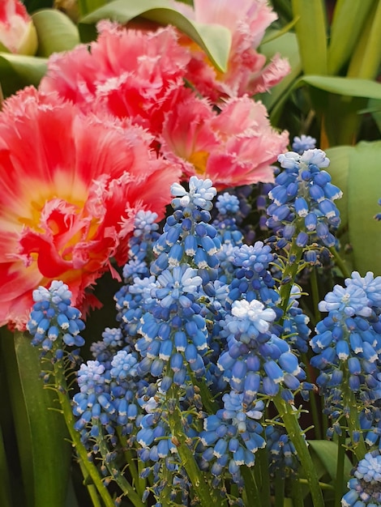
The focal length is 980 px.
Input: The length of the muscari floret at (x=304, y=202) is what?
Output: 4.0 cm
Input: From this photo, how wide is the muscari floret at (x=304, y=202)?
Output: 2.6 cm
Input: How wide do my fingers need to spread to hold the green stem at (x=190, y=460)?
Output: 0.5 cm
